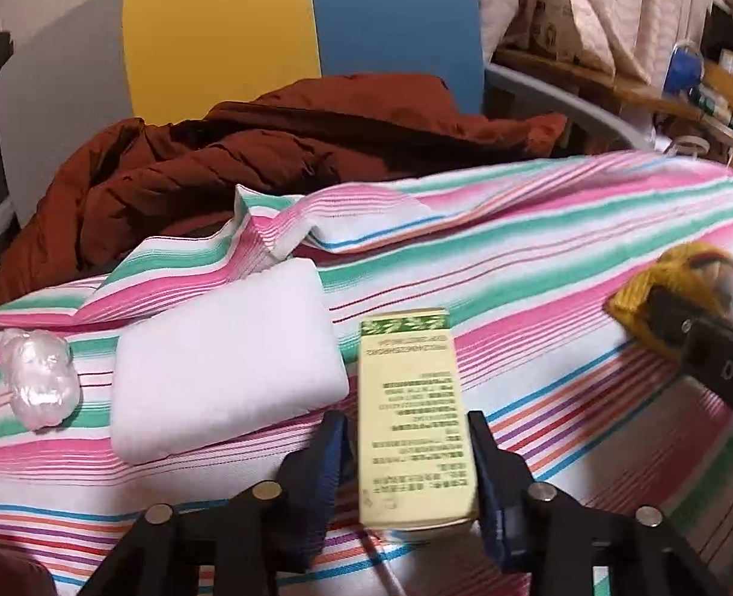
### what is distance of the striped cloth at (562, 239) to the camera
I need it in centimeters. Write numbers in words.
twenty-one centimetres

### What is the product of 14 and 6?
84

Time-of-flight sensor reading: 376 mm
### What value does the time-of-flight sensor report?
376 mm

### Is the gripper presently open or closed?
The gripper is partly open, with its jaws on either side of an item.

### The folded white towel at (219, 359) from the striped cloth at (562, 239), distance? I need it in centimeters. Write numbers in words.
twenty centimetres

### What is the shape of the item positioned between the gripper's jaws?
A tall rectangular box

### Find the distance between the folded white towel at (219, 359) and the camera. I need it in centimeters. Write numbers in words.
twelve centimetres

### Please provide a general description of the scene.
A gripper holds a pale, printed carton above a striped cloth, on which a folded white item and a small, shiny, translucent bundle are resting. A rust-brown padded fabric item lies behind the cloth, in front of grey, yellow and blue panels. A yellow item and a dark object are visible at the right, and a cluttered wooden surface appears in the upper right.

